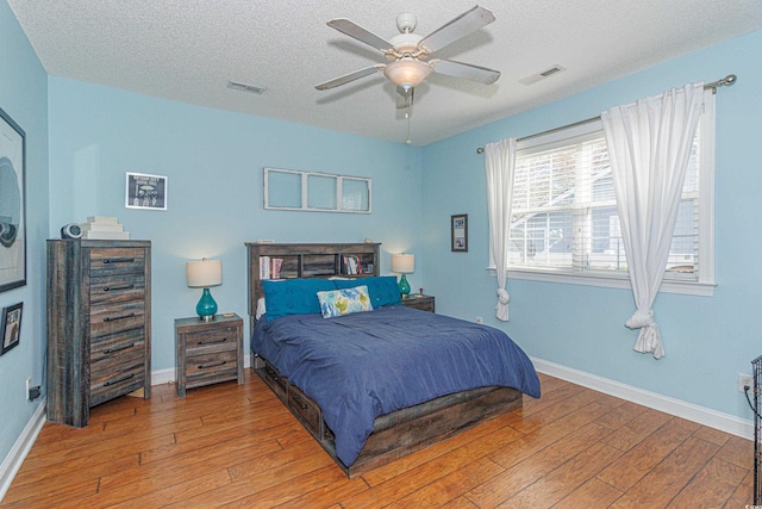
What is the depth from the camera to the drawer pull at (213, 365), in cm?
351.8
